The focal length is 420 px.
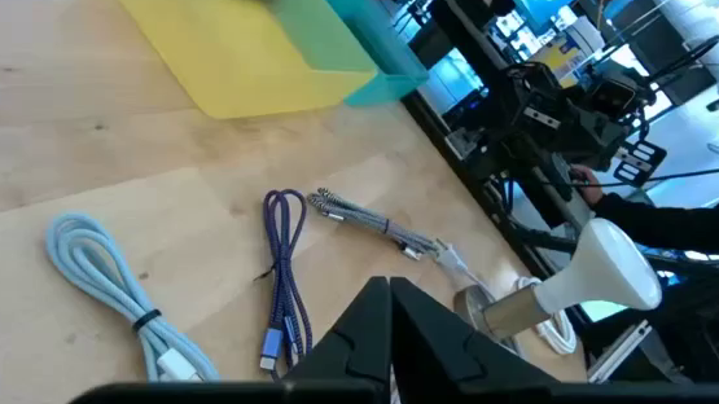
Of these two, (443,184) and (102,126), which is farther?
(443,184)

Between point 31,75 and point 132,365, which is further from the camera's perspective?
point 31,75

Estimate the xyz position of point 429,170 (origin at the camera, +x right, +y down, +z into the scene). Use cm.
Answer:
(10.8, -4.9, 66.1)

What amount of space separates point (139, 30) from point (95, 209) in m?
0.18

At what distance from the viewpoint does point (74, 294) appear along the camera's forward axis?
7.36 inches

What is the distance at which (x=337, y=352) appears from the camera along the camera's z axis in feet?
0.21

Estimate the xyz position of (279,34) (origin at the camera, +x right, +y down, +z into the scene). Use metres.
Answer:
(-0.101, -0.209, 0.528)

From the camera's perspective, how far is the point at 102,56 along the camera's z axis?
0.945ft

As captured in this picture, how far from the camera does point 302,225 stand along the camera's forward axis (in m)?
0.33

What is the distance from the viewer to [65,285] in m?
0.19

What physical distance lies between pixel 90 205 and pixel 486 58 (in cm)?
109.8

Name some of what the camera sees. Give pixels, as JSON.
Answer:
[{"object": "purple cable", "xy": [281, 258]}]

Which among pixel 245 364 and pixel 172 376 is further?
pixel 245 364

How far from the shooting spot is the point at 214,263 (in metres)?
0.26

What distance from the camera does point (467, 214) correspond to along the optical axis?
67.2cm

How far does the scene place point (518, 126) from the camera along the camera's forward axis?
1.941ft

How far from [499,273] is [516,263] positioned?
107 mm
